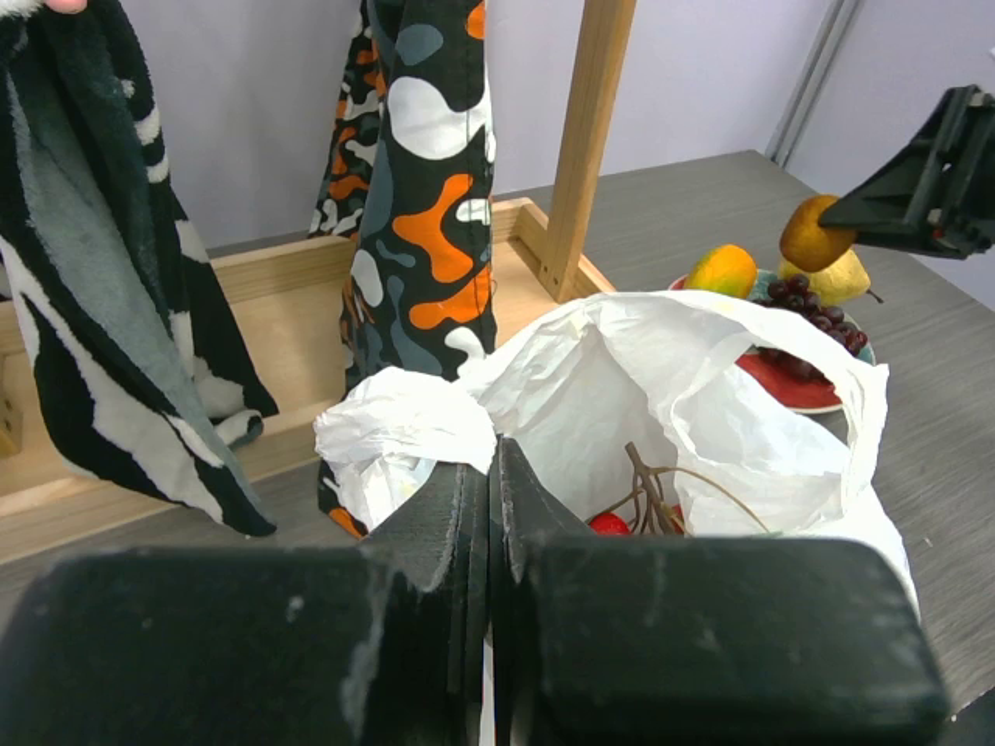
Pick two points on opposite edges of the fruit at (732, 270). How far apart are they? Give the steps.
Real span ≈ 6.2 cm
Edge pixels: (697, 264), (757, 275)
Span in pixels = √((757 − 697)² + (275 − 264)²) = 61 px
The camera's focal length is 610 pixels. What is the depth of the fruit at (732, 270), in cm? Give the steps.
Distance = focal length × real span ÷ span in pixels = 610 × 6.2 ÷ 61 = 62.0 cm
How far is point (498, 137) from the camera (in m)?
0.758
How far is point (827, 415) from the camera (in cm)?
58.2
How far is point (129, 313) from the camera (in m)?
0.252
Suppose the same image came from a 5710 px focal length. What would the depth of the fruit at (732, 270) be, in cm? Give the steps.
Distance = focal length × real span ÷ span in pixels = 5710 × 6.2 ÷ 61 = 580.4 cm
